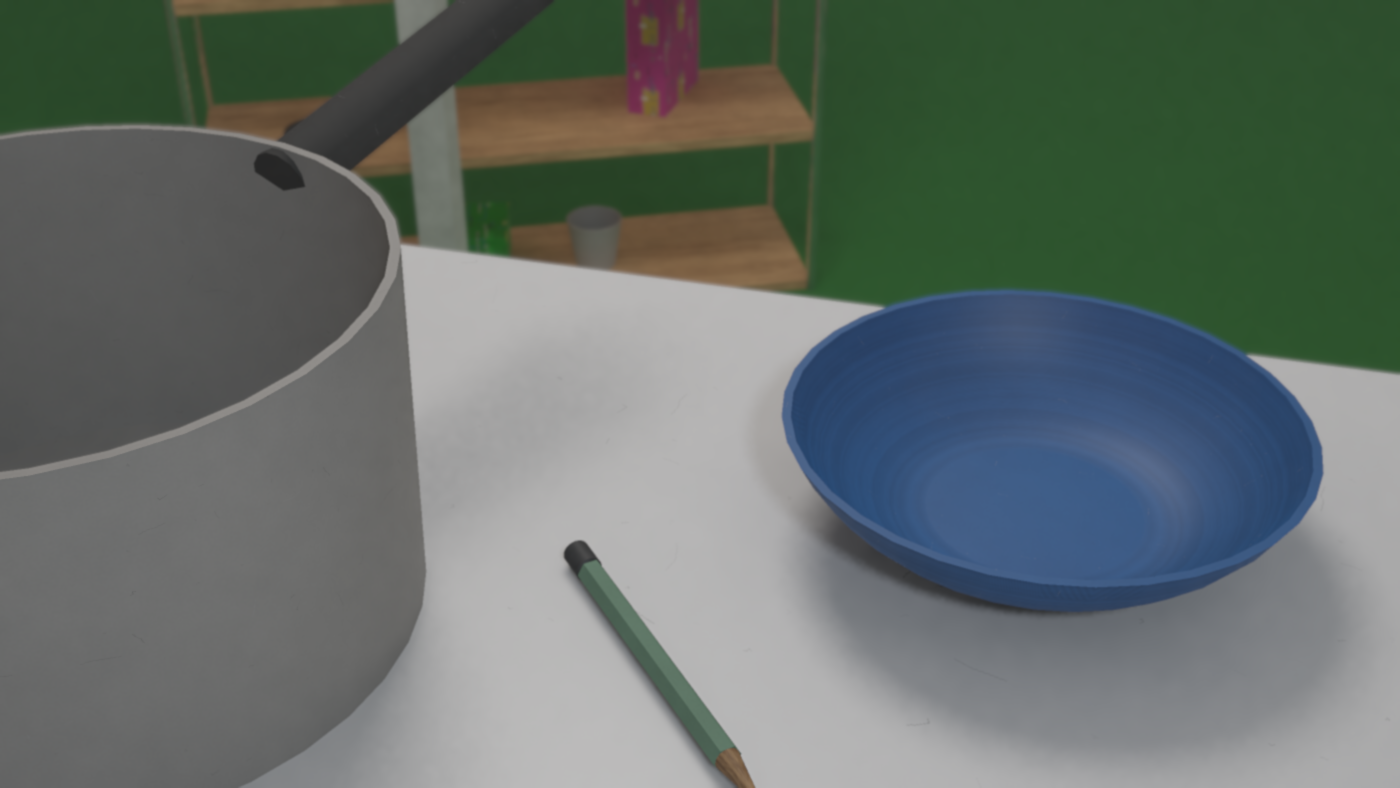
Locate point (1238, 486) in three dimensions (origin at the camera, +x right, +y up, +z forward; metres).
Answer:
(0.173, -0.030, 0.534)

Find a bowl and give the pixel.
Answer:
[1051,447]

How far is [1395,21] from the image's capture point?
3559 mm

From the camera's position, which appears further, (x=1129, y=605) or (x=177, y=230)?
(x=177, y=230)

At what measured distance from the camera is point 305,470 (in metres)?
0.418

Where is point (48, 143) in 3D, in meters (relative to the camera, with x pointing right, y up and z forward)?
(-0.208, 0.080, 0.530)

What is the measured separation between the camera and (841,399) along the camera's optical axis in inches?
22.21

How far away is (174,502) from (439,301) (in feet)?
0.941

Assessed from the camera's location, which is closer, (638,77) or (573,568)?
(573,568)

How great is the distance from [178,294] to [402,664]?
0.162 meters

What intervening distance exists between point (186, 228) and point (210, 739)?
0.623 feet

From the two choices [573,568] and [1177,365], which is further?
[1177,365]

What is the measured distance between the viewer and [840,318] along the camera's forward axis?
2.163 ft

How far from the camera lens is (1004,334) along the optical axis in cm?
59.4

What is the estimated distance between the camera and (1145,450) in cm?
56.7

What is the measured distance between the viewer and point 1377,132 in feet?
10.051

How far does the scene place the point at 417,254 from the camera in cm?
70.5

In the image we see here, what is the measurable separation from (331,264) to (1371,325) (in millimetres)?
2238
